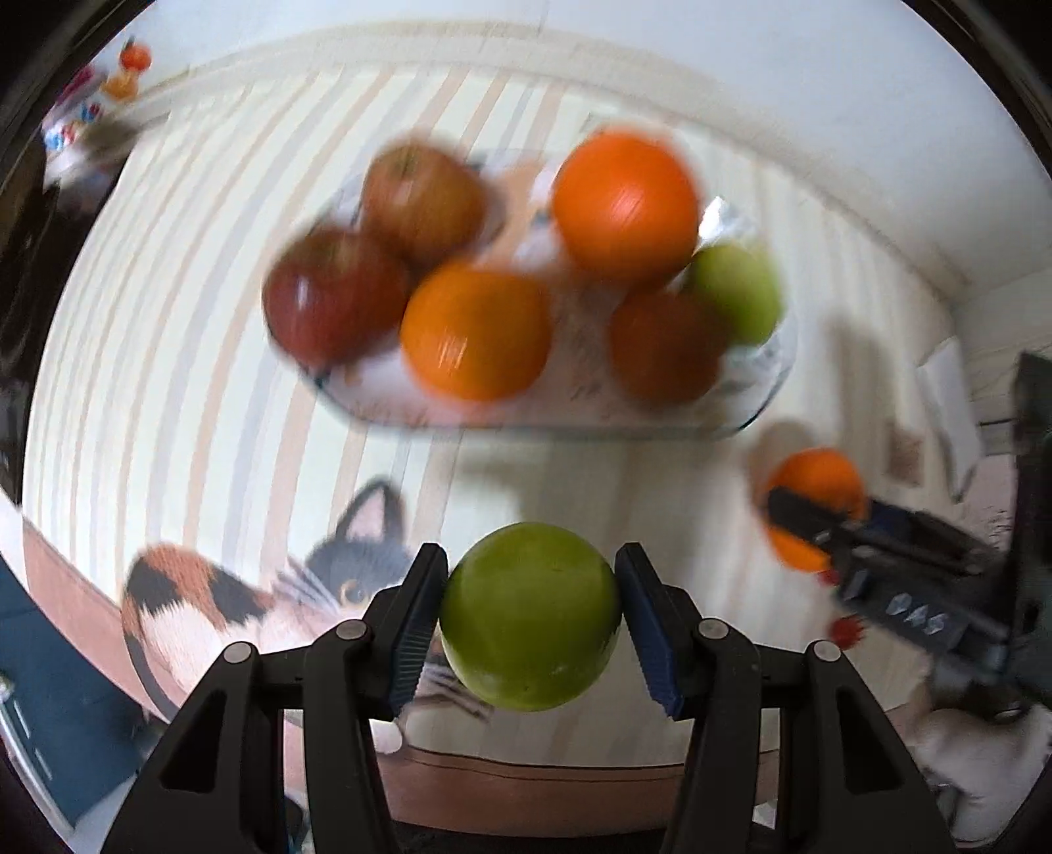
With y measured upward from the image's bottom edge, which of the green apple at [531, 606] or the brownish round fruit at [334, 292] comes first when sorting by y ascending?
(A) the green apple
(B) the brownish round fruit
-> (A) the green apple
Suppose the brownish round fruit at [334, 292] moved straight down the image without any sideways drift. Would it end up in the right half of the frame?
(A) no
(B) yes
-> (A) no
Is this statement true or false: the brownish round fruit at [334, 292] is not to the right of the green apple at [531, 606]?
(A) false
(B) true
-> (B) true
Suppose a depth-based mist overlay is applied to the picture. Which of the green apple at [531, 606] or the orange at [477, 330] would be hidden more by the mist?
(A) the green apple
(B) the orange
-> (B) the orange
